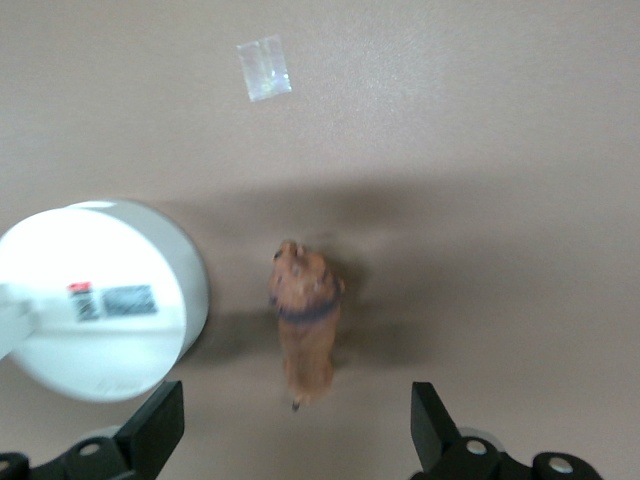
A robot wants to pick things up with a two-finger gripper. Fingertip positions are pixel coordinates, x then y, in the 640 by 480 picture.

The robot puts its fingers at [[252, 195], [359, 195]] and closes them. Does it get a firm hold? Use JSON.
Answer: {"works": false, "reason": "misses"}

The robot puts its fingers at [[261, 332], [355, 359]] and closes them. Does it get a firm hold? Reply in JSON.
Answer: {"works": true}

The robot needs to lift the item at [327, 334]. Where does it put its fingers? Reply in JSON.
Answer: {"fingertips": [[263, 324], [361, 324]]}

